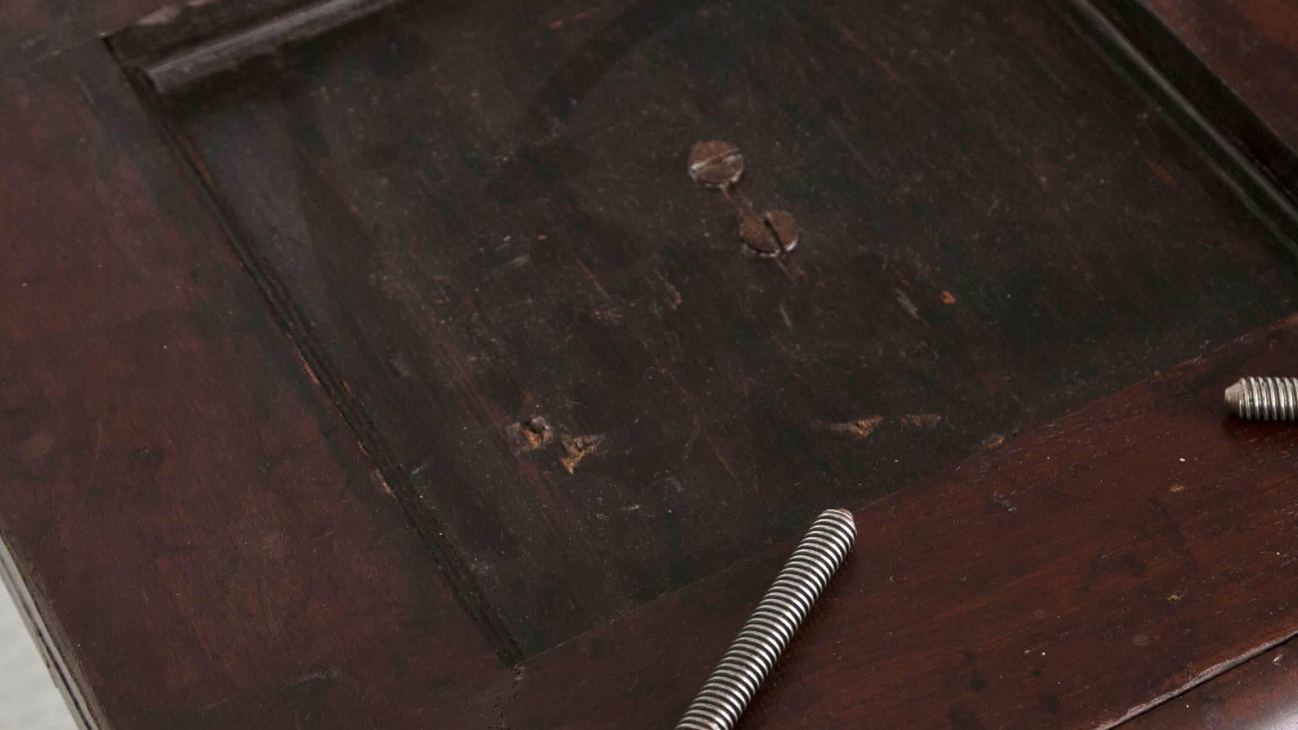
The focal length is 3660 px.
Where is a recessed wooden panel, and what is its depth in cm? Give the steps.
Position in the image: (654, 277)
Edge pixels: (272, 277), (1242, 163)
Size in the image = √((1242 - 272)² + (277 - 163)²) = 977 px
Actual size ≈ 19.1 cm
Depth = focal length · actual size / size in the image = 3660 · 19.1 / 977 = 71.6 cm
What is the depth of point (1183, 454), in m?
0.658
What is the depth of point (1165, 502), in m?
0.651
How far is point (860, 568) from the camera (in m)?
0.642
